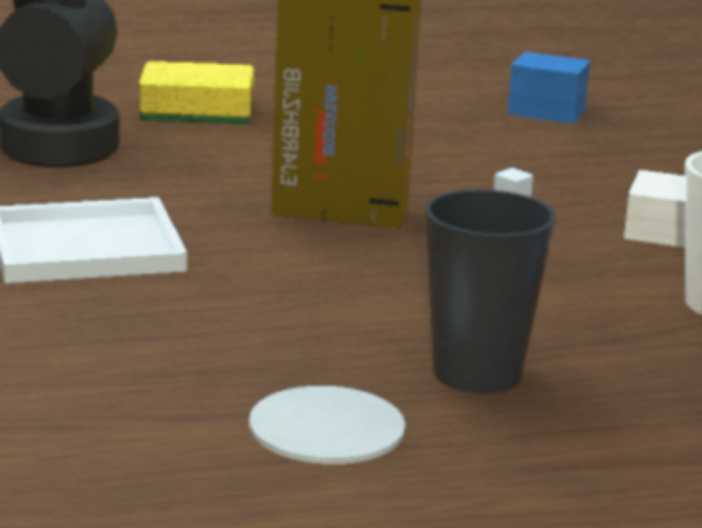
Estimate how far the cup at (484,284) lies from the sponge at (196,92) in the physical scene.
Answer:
1.8 ft.
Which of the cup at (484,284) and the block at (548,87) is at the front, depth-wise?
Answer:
The cup.
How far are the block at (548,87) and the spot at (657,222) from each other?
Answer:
0.9 ft.
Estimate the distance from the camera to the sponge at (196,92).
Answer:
5.1 ft.
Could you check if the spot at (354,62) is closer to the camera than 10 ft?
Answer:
Yes.
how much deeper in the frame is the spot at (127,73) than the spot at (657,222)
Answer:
1.1 ft.
